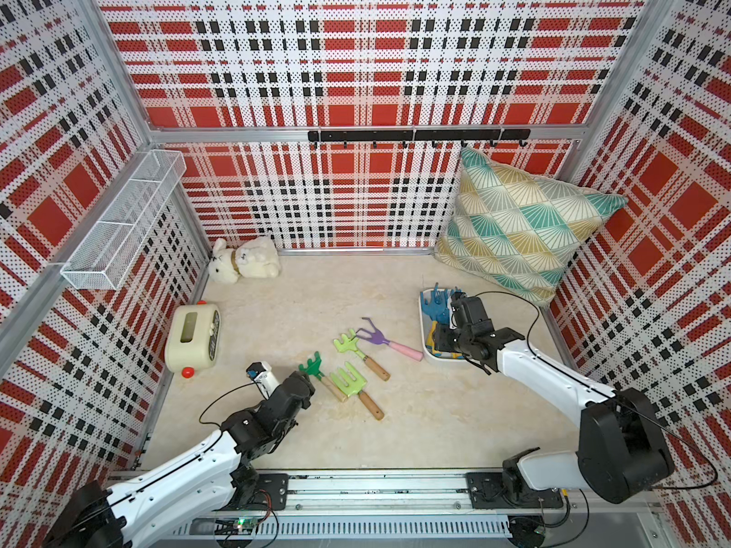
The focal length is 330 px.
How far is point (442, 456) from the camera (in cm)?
80.3
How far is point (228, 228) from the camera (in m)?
1.21
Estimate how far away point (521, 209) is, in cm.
90.4
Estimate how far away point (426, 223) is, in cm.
122.2
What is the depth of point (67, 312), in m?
0.67
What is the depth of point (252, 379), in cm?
73.6
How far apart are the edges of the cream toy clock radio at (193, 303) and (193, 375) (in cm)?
20.7
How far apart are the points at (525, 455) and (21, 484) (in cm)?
91.2
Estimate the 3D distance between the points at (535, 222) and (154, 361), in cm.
112.2
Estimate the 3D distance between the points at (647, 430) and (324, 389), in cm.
66.6
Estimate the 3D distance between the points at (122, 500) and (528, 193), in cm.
103.9
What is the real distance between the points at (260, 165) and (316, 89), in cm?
28.9
